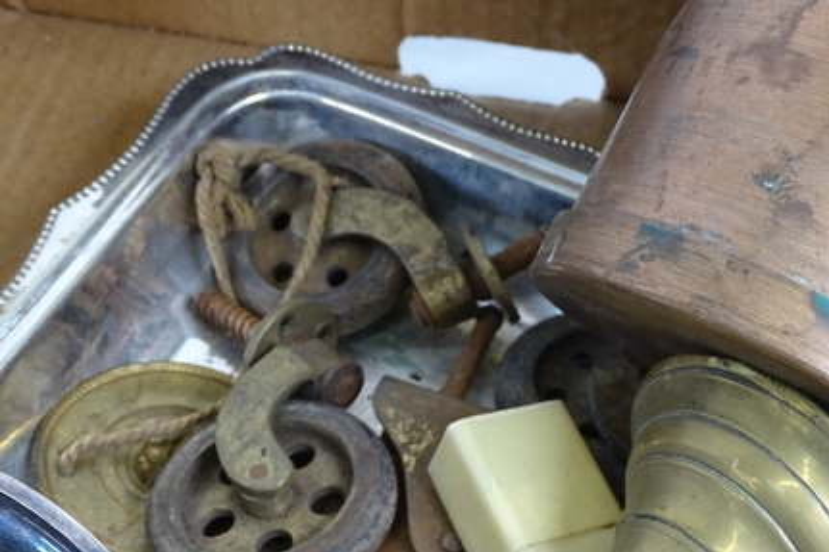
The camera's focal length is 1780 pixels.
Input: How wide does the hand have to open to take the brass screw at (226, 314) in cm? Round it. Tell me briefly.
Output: 1 cm, roughly.
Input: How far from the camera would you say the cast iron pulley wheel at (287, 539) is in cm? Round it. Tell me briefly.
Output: Its depth is about 51 cm.
